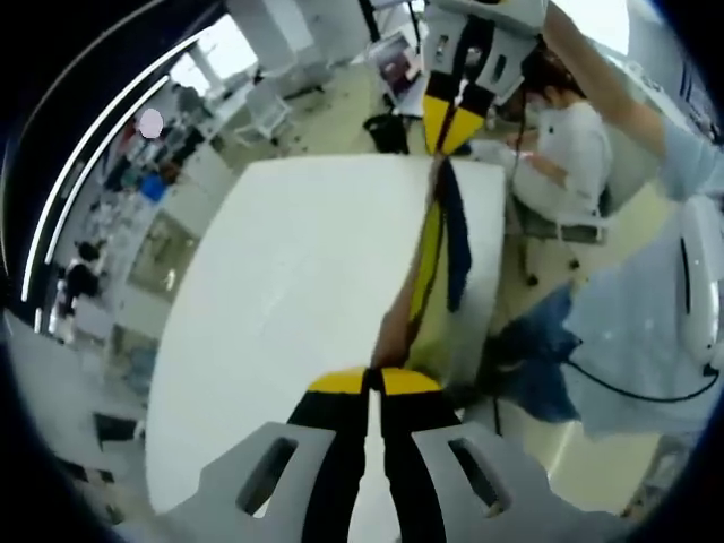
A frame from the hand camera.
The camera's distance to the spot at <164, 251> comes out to 259.1 centimetres.
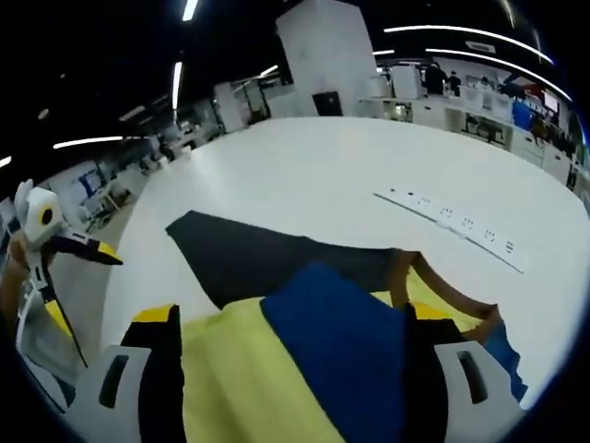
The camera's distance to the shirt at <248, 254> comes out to 27.1 centimetres.
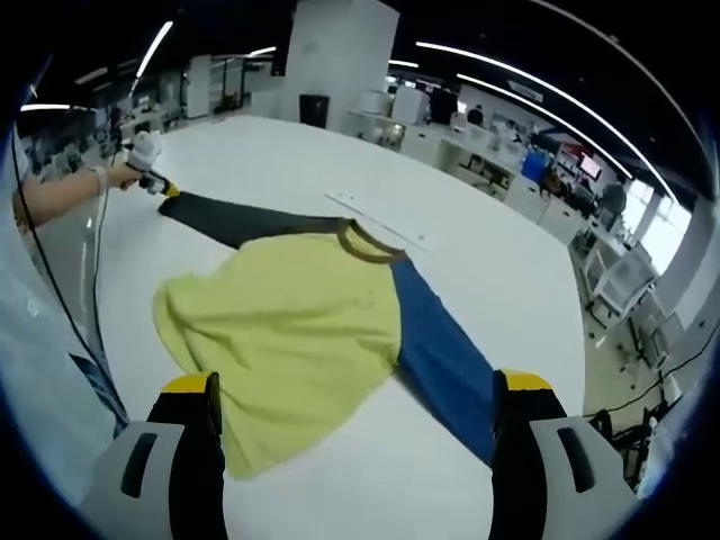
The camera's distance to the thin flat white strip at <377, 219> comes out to 52.4 centimetres.
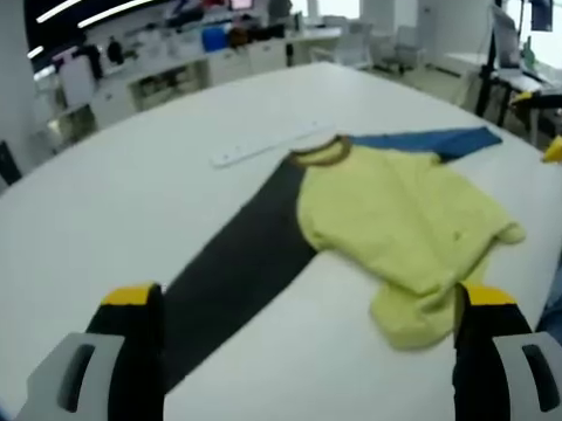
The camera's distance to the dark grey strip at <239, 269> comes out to 30.9 centimetres.
